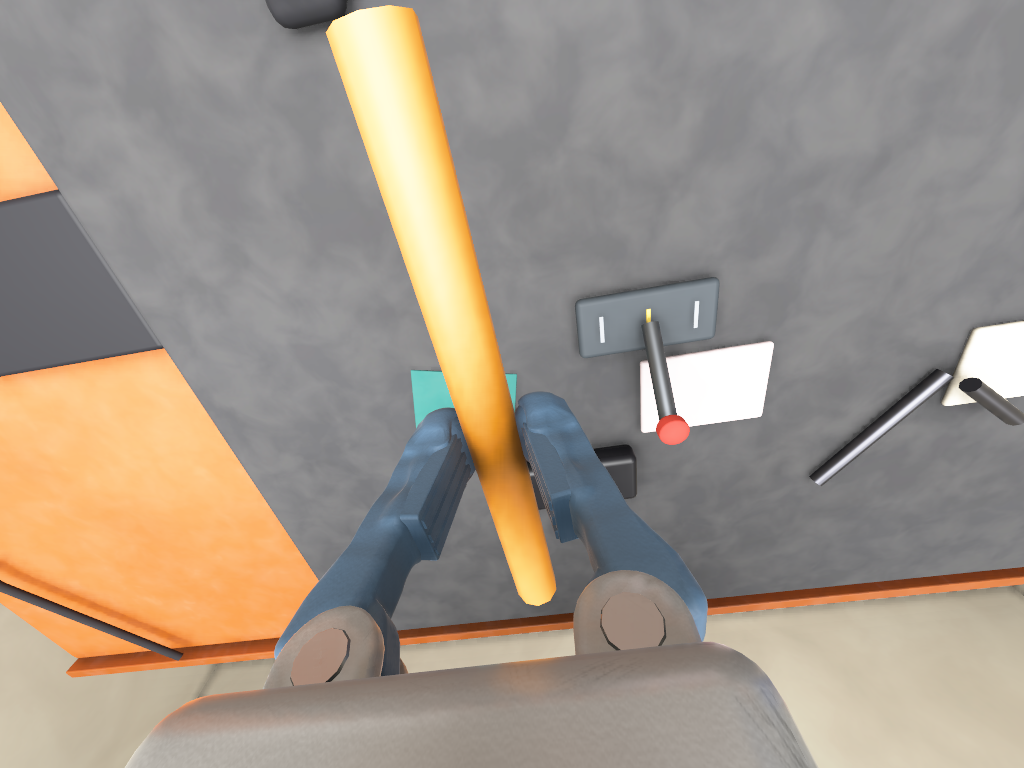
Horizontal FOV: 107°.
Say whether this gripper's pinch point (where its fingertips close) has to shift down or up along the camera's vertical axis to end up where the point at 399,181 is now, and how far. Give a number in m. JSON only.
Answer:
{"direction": "up", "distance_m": 0.053}

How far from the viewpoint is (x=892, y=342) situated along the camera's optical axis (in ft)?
1.25

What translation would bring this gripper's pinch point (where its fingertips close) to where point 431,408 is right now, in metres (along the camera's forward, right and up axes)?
(0.292, -0.082, -0.012)

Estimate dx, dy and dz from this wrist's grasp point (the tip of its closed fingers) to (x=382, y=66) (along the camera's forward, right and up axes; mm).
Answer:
(-59, -16, 67)

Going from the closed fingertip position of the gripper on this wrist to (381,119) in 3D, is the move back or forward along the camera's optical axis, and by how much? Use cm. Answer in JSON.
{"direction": "back", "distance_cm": 5.5}

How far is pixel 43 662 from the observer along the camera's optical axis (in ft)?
4.68

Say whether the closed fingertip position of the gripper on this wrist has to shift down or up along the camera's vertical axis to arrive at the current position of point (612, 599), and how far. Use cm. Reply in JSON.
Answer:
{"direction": "down", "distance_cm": 1.9}

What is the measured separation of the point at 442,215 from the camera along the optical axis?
76 mm

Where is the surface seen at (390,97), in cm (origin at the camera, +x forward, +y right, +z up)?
(6.5, -2.1, 4.9)

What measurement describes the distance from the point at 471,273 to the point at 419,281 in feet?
0.04

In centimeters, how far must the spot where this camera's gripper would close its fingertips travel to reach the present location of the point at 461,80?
28.7

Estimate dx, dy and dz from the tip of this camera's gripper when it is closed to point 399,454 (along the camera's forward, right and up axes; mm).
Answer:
(326, -127, -68)

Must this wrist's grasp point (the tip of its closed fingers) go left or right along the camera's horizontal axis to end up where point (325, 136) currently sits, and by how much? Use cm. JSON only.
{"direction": "left", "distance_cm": 14.0}

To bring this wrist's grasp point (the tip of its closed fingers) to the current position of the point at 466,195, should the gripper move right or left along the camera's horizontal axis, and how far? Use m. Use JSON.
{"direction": "left", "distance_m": 0.033}

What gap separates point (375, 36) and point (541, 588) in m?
0.16

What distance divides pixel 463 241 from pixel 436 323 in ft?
0.06

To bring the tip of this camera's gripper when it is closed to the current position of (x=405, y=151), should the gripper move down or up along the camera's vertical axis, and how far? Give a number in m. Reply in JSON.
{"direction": "up", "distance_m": 0.057}

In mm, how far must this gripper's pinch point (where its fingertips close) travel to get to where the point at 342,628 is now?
67

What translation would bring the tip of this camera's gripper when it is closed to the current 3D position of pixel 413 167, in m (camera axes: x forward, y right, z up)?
(-0.051, -0.013, 0.055)

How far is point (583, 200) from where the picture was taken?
31.9 centimetres
